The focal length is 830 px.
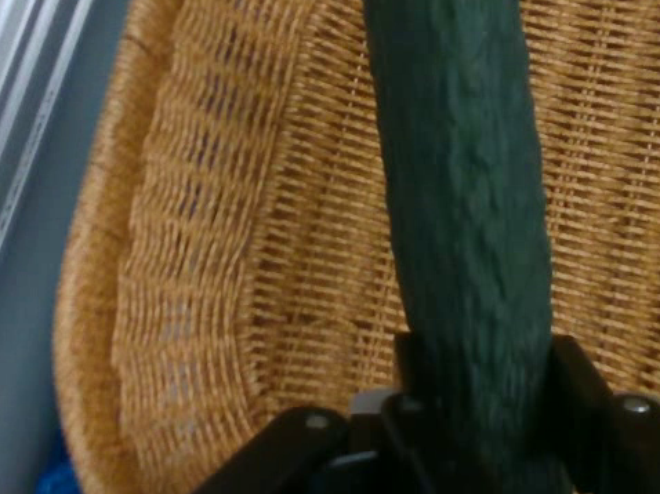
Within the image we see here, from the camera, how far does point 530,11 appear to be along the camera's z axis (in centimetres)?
34.2

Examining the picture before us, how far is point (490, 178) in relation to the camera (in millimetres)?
149

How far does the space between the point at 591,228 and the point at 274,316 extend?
0.435 feet

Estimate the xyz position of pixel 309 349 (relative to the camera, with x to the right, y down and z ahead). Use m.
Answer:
(-0.008, 0.042, 0.341)

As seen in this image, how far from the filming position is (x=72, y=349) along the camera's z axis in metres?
0.303

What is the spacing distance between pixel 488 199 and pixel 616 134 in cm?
20.5

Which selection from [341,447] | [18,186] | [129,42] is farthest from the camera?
[18,186]

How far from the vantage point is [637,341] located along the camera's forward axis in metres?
0.321

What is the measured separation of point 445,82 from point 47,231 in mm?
274

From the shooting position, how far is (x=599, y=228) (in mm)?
328

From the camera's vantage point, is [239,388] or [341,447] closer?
[341,447]

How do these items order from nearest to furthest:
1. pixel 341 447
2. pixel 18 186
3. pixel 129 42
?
pixel 341 447 → pixel 129 42 → pixel 18 186

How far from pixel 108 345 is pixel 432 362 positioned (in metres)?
0.190

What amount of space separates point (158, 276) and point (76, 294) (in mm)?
36

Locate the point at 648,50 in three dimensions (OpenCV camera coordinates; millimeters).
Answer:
(128, -79, 333)

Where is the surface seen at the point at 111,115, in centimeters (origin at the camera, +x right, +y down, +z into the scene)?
(-8.1, -4.9, 31.4)

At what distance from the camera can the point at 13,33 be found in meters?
0.376

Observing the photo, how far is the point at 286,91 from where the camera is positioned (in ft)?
1.158

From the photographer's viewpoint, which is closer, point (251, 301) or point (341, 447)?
point (341, 447)

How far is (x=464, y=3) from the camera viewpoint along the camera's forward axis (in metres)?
0.144

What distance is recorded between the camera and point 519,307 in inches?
6.07

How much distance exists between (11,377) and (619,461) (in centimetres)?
31.3
